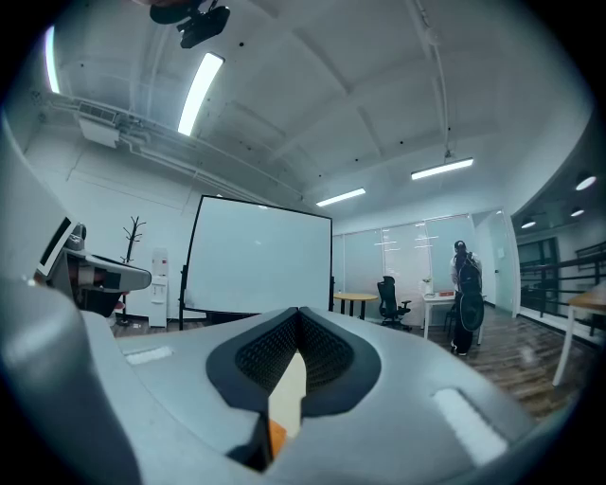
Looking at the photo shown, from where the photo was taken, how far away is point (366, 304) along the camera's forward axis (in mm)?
3227

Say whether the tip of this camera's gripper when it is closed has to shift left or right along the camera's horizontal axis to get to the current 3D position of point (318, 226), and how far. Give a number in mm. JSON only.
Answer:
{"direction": "right", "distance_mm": 177}

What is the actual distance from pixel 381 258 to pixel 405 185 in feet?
6.714

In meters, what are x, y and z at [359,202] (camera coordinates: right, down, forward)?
(1.754, -1.082, 4.011)

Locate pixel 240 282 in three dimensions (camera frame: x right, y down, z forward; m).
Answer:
(-0.444, 0.326, 0.984)

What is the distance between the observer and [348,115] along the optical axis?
6.444 ft

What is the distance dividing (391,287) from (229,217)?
9.511 feet

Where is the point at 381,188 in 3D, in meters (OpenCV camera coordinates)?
(2.278, -1.400, 3.611)

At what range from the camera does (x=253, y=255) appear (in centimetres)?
105.8

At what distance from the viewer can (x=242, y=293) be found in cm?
97.7

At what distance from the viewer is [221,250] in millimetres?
976

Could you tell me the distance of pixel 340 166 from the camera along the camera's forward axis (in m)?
3.243

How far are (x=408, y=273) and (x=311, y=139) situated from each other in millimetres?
3598

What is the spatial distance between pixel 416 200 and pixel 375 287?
7.893ft

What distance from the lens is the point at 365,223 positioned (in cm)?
376.1

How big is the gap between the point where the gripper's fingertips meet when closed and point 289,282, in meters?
1.060

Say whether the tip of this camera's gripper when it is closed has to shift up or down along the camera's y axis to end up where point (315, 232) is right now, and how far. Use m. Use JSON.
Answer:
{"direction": "up", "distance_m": 0.108}

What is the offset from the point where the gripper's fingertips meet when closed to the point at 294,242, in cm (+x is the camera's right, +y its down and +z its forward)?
(-3.9, -1.6, 109.5)

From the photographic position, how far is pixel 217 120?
1.991 meters

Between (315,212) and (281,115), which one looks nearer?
(281,115)

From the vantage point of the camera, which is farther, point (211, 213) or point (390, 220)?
point (390, 220)

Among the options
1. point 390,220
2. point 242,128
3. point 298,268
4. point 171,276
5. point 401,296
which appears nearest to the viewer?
point 298,268

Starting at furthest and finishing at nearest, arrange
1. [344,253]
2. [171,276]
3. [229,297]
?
1. [344,253]
2. [171,276]
3. [229,297]

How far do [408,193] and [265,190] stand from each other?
366.4 centimetres

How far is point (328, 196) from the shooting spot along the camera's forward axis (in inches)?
169.89

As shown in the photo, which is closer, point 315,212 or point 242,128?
point 242,128

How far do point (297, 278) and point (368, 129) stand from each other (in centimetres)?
283.0
